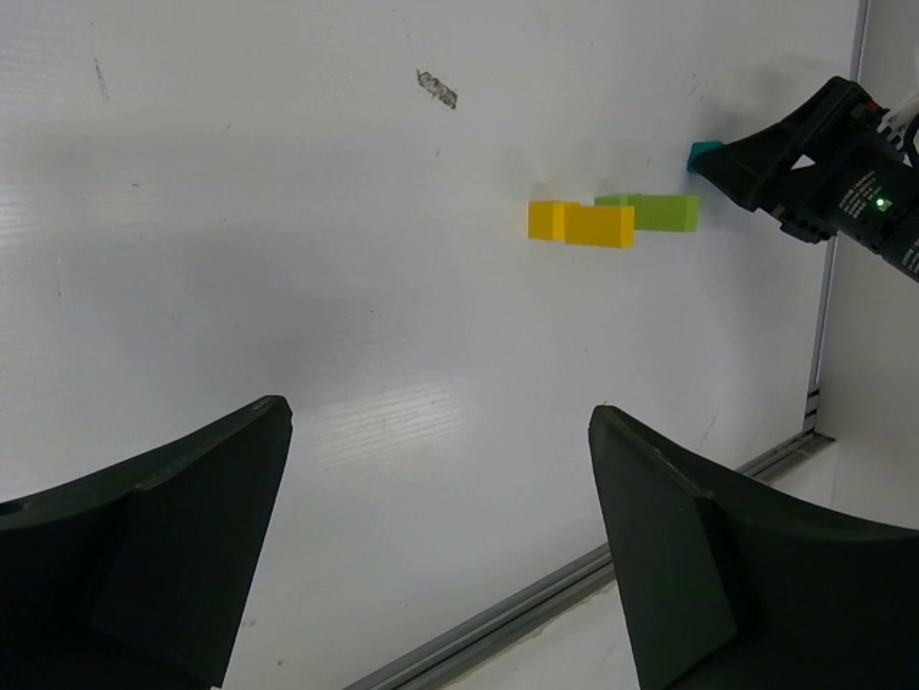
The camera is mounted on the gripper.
Prompt: With the camera looking straight north, which compass direction, east or west, leads from the yellow block at (598, 226) toward the small dark scrap at (428, 82)?
Response: west

Prompt: Filling the blank in 'the small dark scrap at (428, 82) is to the ___ of the green block at (658, 212)', which word makes it false, left or right?
Response: right

Prompt: Suppose a haze effect is added that grows stronger toward the top of the picture; which of the small dark scrap at (428, 82) or the yellow block at (598, 226) looks hazier?
Response: the small dark scrap

Prompt: Splitting the image down the middle and listing items per half, on which half's list, right or left, does the yellow block at (598, 226) not appear?
Response: left

Prompt: Which of the green block at (658, 212) or the small dark scrap at (428, 82) survives longer if the picture is cropped upward from its bottom?
Response: the small dark scrap

Prompt: On a centred gripper, which side is a bumper pad against the green block at (658, 212) least needed, left or right?
Response: left

